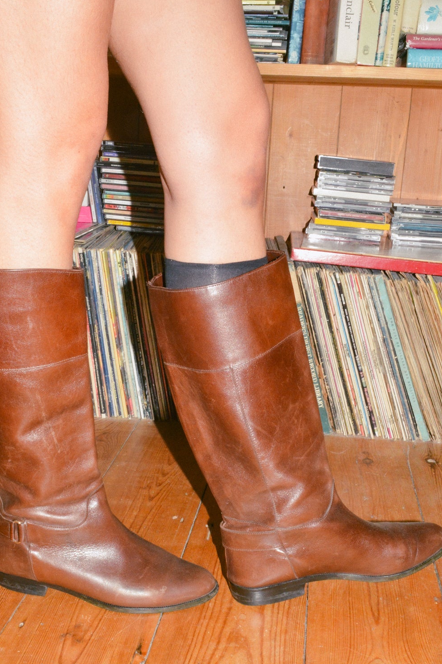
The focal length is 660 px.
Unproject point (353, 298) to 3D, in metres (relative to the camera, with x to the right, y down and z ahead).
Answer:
(0.29, -0.07, 1.47)

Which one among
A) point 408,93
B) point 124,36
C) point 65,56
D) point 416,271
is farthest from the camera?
point 408,93

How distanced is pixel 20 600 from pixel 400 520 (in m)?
0.63

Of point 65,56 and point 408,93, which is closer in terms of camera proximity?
point 65,56

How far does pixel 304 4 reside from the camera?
157 centimetres

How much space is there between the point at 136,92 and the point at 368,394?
2.92ft

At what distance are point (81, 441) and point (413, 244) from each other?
1.05 metres

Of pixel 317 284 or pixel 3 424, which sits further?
pixel 317 284

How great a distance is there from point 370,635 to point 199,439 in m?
0.32

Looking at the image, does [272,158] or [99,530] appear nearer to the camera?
[99,530]

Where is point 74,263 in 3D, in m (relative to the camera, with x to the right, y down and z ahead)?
(-0.33, -0.16, 1.49)

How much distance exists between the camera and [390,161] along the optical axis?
5.84 feet

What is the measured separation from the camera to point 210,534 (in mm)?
1042

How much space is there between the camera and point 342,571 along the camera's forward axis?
90cm

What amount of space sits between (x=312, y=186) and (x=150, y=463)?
3.05ft

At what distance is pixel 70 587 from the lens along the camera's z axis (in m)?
0.84

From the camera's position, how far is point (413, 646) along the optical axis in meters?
0.79

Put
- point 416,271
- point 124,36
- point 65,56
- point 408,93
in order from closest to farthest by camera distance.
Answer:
point 65,56
point 124,36
point 416,271
point 408,93

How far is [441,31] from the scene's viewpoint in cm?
151

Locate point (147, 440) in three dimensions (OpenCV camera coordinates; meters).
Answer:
(-0.16, 0.23, 1.40)

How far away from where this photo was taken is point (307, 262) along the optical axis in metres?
1.51

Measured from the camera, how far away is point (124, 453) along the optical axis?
1335 millimetres

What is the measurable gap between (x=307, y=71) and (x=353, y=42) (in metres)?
0.12
